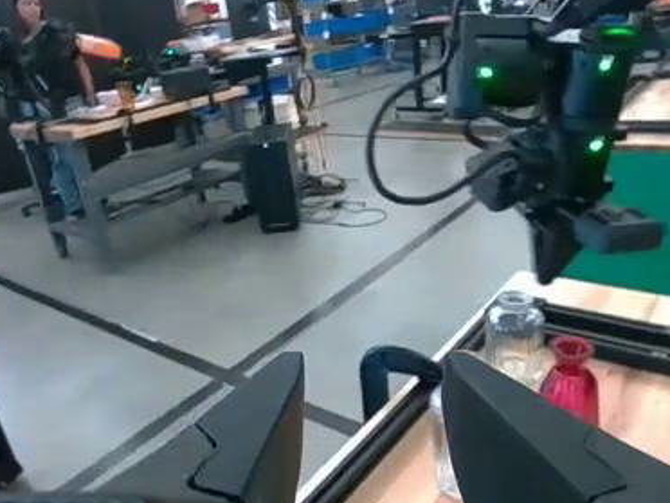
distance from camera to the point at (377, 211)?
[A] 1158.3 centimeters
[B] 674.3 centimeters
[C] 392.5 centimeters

[C]

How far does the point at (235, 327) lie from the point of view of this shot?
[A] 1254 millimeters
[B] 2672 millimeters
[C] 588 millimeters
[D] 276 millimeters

[B]

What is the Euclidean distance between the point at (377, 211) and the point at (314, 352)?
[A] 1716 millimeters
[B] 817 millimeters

[A]

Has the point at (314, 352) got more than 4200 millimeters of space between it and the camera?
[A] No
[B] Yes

[A]

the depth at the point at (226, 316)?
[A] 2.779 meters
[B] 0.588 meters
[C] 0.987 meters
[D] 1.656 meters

[A]

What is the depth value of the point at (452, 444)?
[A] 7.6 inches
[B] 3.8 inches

[B]

